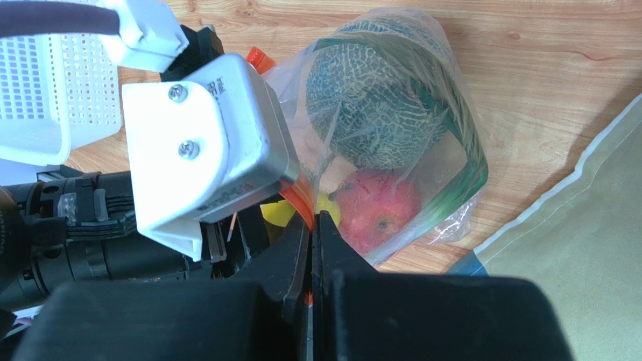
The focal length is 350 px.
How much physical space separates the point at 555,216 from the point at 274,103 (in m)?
0.259

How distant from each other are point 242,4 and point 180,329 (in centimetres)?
43.7

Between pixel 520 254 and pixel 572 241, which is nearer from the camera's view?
pixel 572 241

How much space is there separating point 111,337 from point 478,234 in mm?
346

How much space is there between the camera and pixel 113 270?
6.04 inches

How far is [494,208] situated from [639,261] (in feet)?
0.407

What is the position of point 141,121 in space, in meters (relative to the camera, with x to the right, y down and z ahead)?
(-0.055, -0.018, 0.103)

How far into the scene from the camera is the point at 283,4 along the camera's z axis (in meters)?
0.377

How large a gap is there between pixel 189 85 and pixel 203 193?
0.031 m

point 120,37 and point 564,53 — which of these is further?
point 564,53

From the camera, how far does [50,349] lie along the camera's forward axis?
0.030 m

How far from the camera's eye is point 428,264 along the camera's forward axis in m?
0.357

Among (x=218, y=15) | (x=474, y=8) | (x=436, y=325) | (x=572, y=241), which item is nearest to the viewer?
(x=436, y=325)

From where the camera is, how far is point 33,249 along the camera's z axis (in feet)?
0.452

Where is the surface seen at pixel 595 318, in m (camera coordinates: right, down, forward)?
(0.167, 0.084, 0.215)

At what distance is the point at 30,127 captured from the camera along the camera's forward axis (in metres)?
0.559

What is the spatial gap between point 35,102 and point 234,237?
2.023 feet

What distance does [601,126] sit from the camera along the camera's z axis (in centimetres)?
27.8

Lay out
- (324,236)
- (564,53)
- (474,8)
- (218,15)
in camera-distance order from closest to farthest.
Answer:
(324,236) → (564,53) → (474,8) → (218,15)

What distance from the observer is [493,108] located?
0.308 meters

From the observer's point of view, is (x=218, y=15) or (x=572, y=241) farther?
(x=218, y=15)

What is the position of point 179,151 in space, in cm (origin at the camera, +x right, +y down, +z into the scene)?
(-4.0, -0.8, 9.7)

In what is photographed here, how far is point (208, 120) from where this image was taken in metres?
0.097
